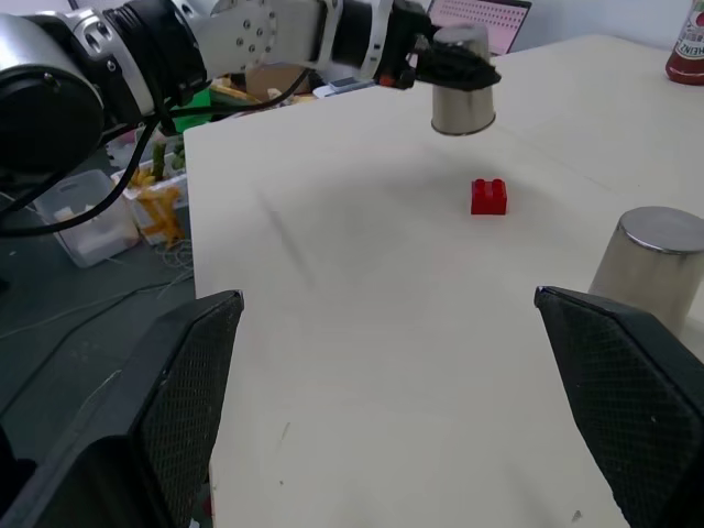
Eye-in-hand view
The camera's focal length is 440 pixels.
Ranking the point at (429, 241) and the point at (194, 152) by distance from the camera, which comes out farther?
the point at (194, 152)
Work out how far the point at (557, 349) is from the point at (103, 105). Report lengths in centimeters. A rough figure will do.
28 cm
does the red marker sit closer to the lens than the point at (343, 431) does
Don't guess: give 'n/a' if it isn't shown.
n/a
Find the block and give the pixel. Don't guess: give 'n/a' if it isn't shown.
(490, 197)
Point to the held cup, then give the depth in centimeters. Don't guess: give 'n/a' if it isn't shown.
(461, 96), 38 cm
